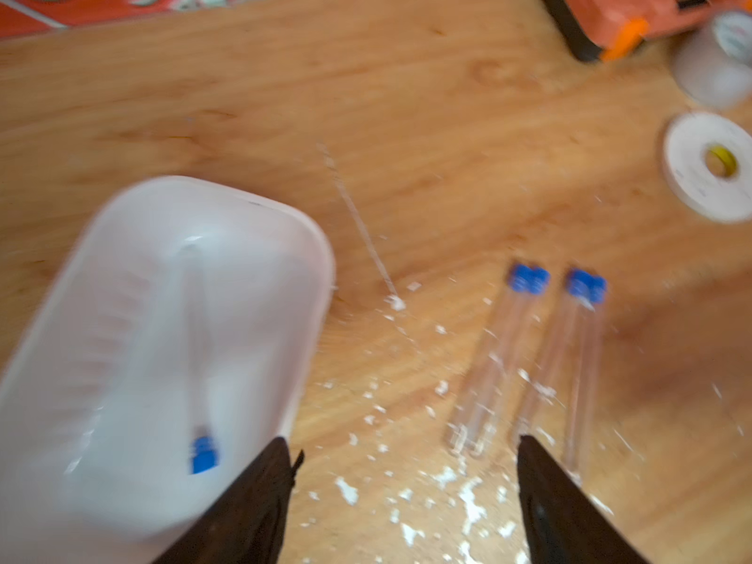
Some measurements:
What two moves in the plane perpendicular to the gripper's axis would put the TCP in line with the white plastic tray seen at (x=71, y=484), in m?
0.220 metres to the left and 0.123 metres down

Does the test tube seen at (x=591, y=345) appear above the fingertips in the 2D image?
Yes

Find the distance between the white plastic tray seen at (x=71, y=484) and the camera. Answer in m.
About 0.208 metres

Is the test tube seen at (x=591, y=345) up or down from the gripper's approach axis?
Down

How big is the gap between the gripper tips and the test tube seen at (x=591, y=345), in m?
About 0.255 metres

